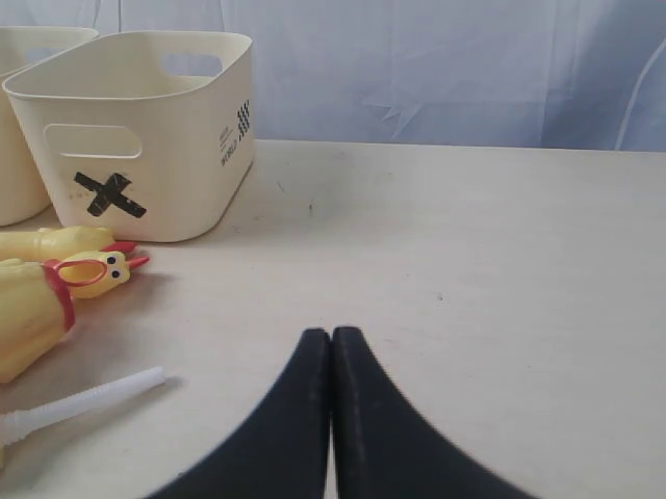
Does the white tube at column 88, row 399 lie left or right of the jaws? left
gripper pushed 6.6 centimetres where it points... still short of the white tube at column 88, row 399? yes
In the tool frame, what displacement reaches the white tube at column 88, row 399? left: 14.8 centimetres, down: 14.1 centimetres, forward: 16.4 centimetres
